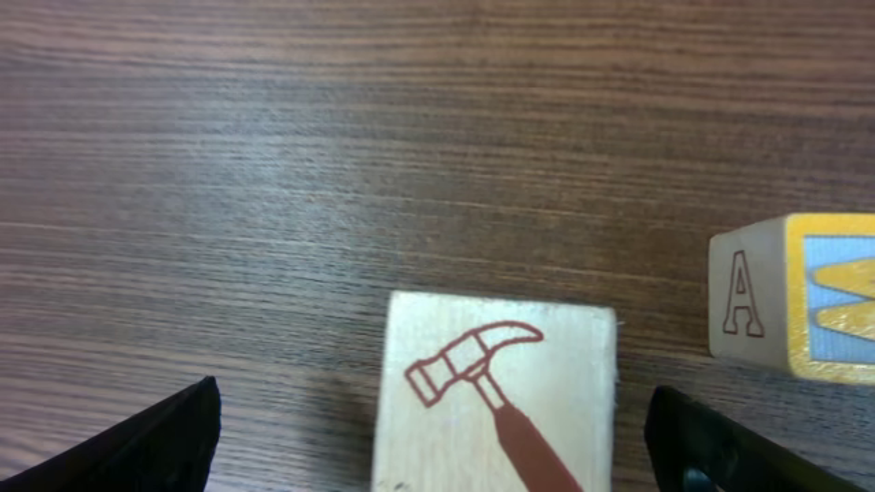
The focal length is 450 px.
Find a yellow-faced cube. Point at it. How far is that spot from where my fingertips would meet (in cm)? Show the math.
Where the fingertips would meet: at (432, 407), depth ~ 9.5 cm
Yellow-faced cube: at (790, 265), depth ~ 8.0 cm
Ahead = object depth - fingertip depth = 8.0 - 9.5 = -1.5 cm
Right of the fingertips ~ 6.6 cm
Down from the fingertips ~ -3.1 cm
Total distance = sqrt(ahead**2 + right**2 + down**2) = sqrt((-1.5)**2 + 6.6**2 + (-3.1)**2) = 7.4 cm
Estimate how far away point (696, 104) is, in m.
0.117
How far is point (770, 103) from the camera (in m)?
0.114
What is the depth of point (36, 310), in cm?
13.9
